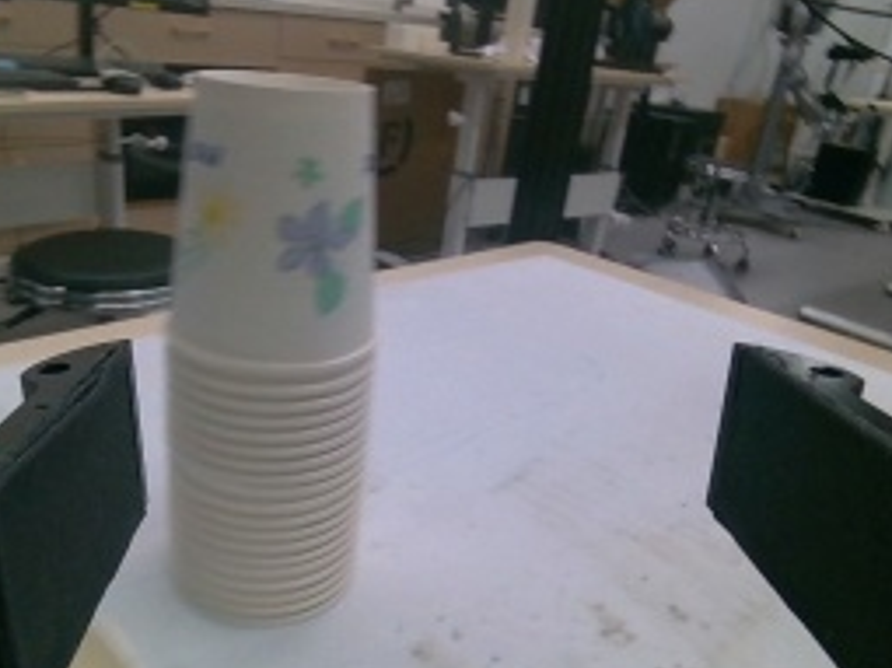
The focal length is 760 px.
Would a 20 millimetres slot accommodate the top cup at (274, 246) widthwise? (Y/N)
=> N.
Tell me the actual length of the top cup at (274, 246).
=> It's 79 millimetres long.
